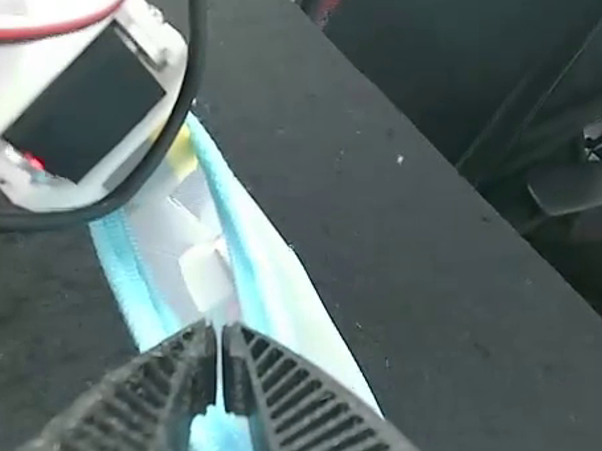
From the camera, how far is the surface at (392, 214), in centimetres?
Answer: About 43.8 centimetres.
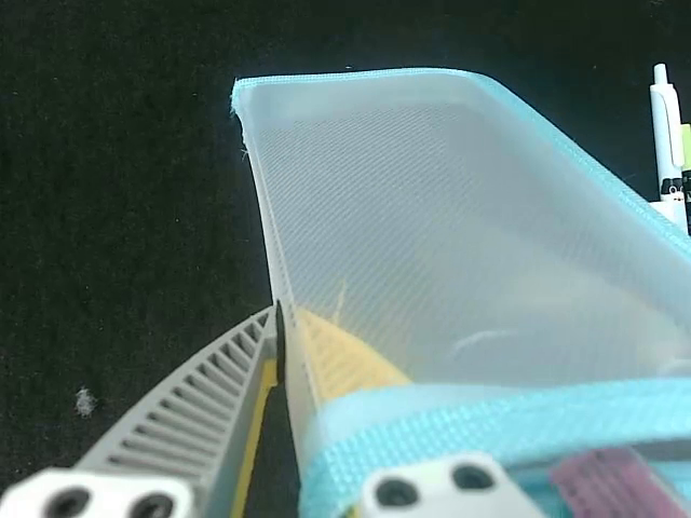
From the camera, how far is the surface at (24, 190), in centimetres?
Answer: About 22.7 centimetres.
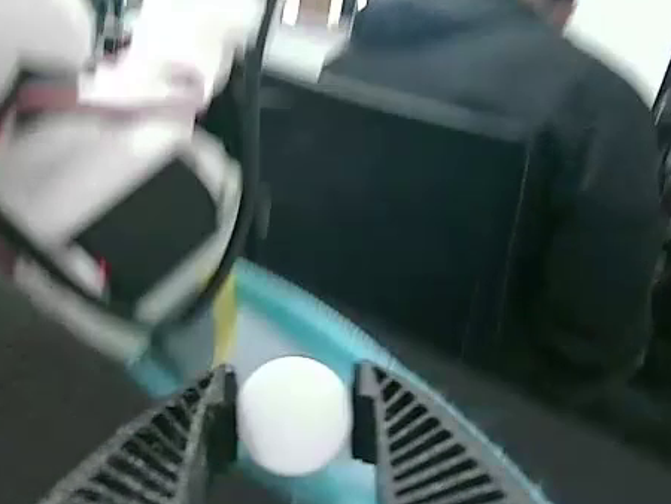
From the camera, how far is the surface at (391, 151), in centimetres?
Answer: About 65.3 centimetres.
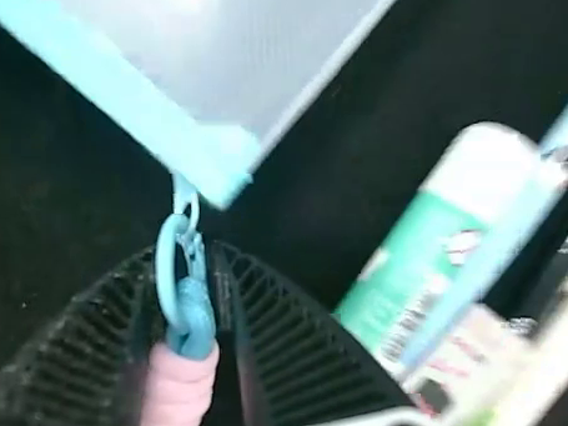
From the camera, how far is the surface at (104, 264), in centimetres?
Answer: About 15.1 centimetres.
